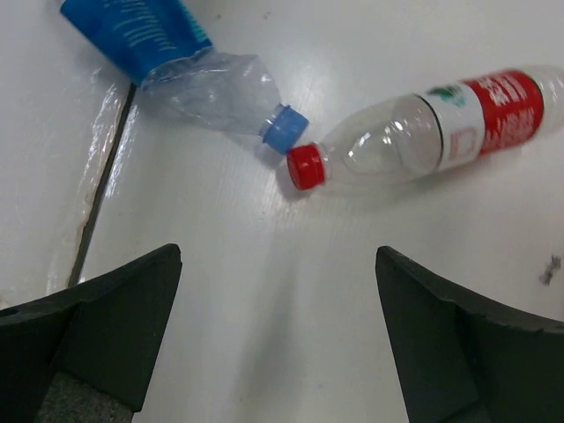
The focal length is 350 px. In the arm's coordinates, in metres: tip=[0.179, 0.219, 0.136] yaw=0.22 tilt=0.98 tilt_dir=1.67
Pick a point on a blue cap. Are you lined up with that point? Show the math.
Blue cap: pixel (288, 125)
Where the gripper would land if lowered vertically: (255, 249)
Offset right in the image ≈ 0.019 m
Offset up in the image ≈ 0.087 m
Image right, in the arm's axes = (cos(yaw), sin(yaw)) = (cos(0.22), sin(0.22)) = (0.976, 0.218)
Image up, in the arm's axes = (-sin(yaw), cos(yaw)) = (-0.218, 0.976)
Move = offset right * image right + offset up * image up = 0.019 * (0.976, 0.218) + 0.087 * (-0.218, 0.976) = (0.000, 0.089) m
Target = tip + move = (0.179, 0.219) + (0.000, 0.089) = (0.179, 0.308) m
Distance to move = sqrt(0.000^2 + 0.089^2) = 0.089 m
Lined up (within 0.02 m)? 0.089 >= 0.02, so no
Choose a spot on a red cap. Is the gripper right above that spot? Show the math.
Red cap: pixel (304, 159)
Where the gripper would land if lowered vertically: (255, 249)
Offset right in the image ≈ 0.029 m
Offset up in the image ≈ 0.062 m
Image right, in the arm's axes = (cos(yaw), sin(yaw)) = (cos(0.22), sin(0.22)) = (0.976, 0.218)
Image up, in the arm's axes = (-sin(yaw), cos(yaw)) = (-0.218, 0.976)
Move = offset right * image right + offset up * image up = 0.029 * (0.976, 0.218) + 0.062 * (-0.218, 0.976) = (0.015, 0.067) m
Target = tip + move = (0.179, 0.219) + (0.015, 0.067) = (0.194, 0.286) m
Distance to move = sqrt(0.015^2 + 0.067^2) = 0.069 m
Lined up (within 0.02 m)? 0.069 >= 0.02, so no
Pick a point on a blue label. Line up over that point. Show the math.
Blue label: pixel (142, 34)
Where the gripper would land if lowered vertically: (255, 249)
Offset right in the image ≈ -0.079 m
Offset up in the image ≈ 0.139 m
Image right, in the arm's axes = (cos(yaw), sin(yaw)) = (cos(0.22), sin(0.22)) = (0.976, 0.218)
Image up, in the arm's axes = (-sin(yaw), cos(yaw)) = (-0.218, 0.976)
Move = offset right * image right + offset up * image up = -0.079 * (0.976, 0.218) + 0.139 * (-0.218, 0.976) = (-0.107, 0.118) m
Target = tip + move = (0.179, 0.219) + (-0.107, 0.118) = (0.072, 0.337) m
Distance to move = sqrt((-0.107)^2 + 0.118^2) = 0.159 m
Lined up already (within 0.02 m)? 0.159 >= 0.02, so no
